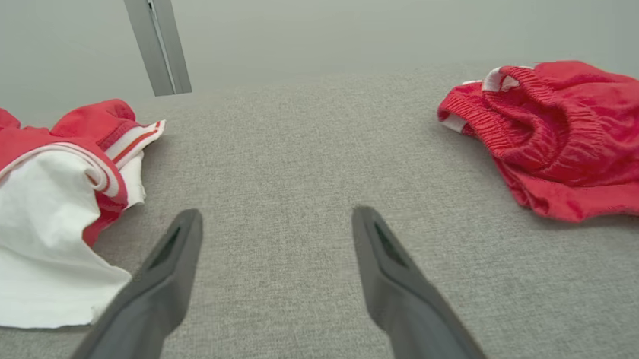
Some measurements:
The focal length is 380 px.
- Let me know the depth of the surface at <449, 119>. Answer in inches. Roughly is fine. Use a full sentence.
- In camera coordinates, the surface at <449, 119> has a depth of 12 inches.
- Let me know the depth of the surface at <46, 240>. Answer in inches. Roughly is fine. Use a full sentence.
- In camera coordinates, the surface at <46, 240> has a depth of 6 inches.
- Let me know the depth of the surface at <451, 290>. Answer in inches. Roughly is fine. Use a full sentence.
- In camera coordinates, the surface at <451, 290> has a depth of 8 inches.
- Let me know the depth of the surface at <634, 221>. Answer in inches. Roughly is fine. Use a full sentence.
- In camera coordinates, the surface at <634, 221> has a depth of 9 inches.
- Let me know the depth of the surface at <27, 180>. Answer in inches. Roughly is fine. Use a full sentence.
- In camera coordinates, the surface at <27, 180> has a depth of 7 inches.
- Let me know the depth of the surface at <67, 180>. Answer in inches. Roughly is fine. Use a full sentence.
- In camera coordinates, the surface at <67, 180> has a depth of 7 inches.
